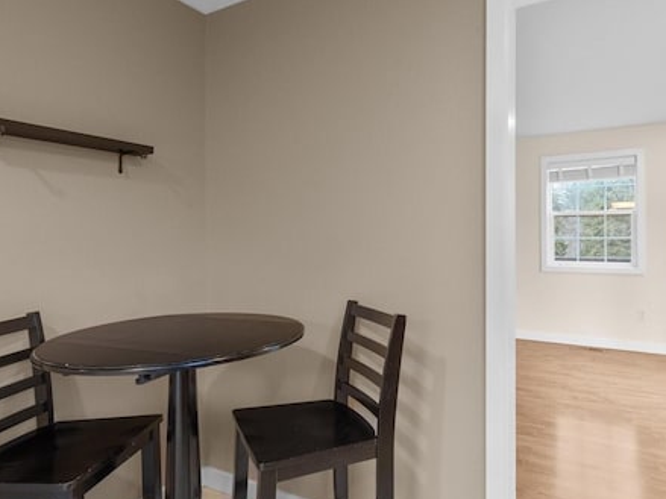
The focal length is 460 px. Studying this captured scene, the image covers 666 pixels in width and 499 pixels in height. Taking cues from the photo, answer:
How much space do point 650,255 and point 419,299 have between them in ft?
14.1

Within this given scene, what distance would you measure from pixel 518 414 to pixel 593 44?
257 centimetres

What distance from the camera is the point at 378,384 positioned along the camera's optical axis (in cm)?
160

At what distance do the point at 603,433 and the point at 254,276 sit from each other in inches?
96.4

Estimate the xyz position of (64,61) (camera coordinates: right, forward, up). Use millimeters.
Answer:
(-1055, 1883, 749)

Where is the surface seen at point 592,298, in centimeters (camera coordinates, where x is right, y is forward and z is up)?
(302, 510, -56)

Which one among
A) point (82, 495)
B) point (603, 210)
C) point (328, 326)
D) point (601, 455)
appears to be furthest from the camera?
point (603, 210)

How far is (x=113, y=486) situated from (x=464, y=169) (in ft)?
6.48

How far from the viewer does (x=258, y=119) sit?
2243 mm

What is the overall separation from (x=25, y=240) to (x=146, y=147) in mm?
576

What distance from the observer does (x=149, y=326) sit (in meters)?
1.70

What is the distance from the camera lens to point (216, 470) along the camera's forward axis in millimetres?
2404

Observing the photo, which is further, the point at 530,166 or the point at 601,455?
the point at 530,166

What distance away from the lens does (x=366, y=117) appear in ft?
6.23

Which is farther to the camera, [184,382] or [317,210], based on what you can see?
[317,210]

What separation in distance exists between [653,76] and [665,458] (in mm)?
2710

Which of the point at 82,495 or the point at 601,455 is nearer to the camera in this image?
the point at 82,495

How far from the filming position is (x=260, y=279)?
227 cm

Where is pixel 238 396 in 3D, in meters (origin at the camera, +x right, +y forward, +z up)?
(-0.45, 2.35, -0.72)

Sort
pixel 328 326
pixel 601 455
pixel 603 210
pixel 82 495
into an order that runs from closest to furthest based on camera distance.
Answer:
1. pixel 82 495
2. pixel 328 326
3. pixel 601 455
4. pixel 603 210

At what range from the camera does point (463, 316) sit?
168 centimetres

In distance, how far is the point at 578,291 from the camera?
204 inches

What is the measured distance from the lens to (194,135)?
2.39 m
